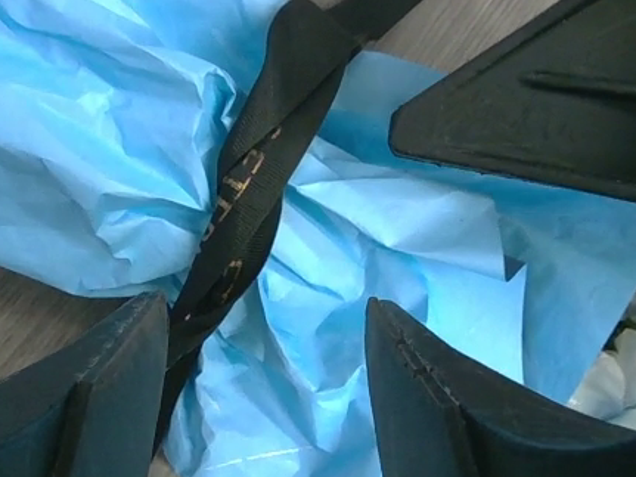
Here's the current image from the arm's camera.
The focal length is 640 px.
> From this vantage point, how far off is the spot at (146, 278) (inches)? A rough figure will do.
Estimated at 7 inches.
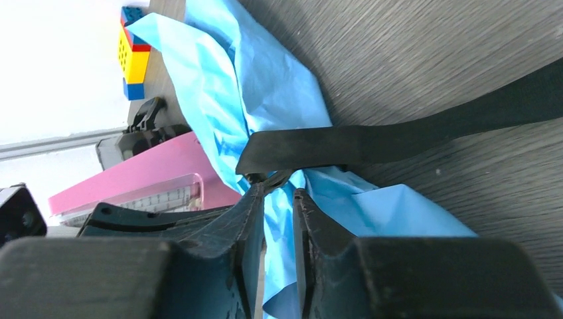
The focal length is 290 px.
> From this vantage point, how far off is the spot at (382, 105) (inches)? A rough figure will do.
Estimated at 8 inches.
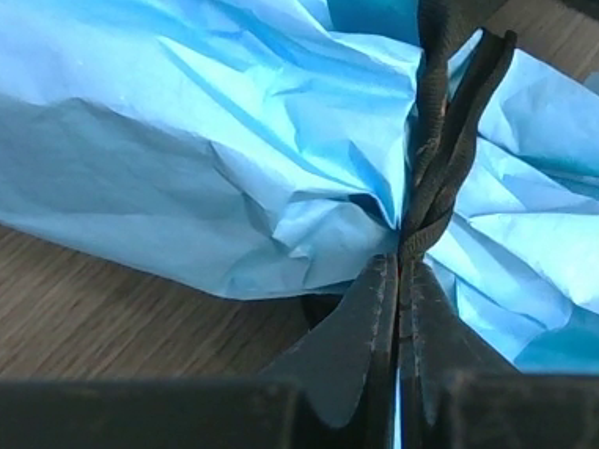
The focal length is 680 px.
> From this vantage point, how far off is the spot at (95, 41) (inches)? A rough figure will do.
Estimated at 5 inches.
